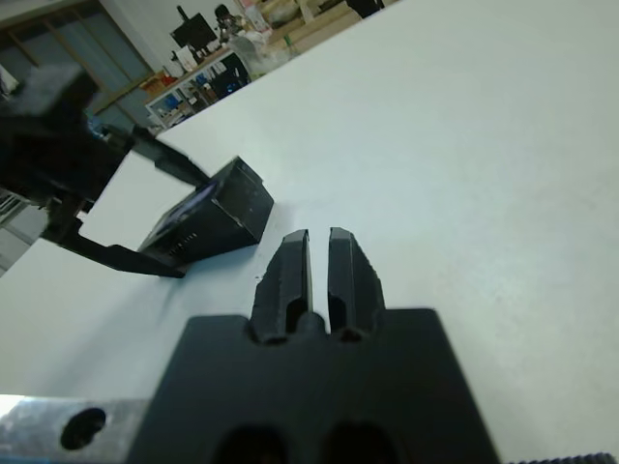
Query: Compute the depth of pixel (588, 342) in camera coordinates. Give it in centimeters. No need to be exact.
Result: approximately 9cm
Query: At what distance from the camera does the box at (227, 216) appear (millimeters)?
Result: approximately 194mm
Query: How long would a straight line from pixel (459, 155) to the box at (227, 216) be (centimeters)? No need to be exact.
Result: approximately 15cm
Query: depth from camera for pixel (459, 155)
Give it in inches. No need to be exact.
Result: approximately 7in
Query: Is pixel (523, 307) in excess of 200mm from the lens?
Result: no
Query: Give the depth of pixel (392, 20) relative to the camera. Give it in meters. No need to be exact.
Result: approximately 0.43m
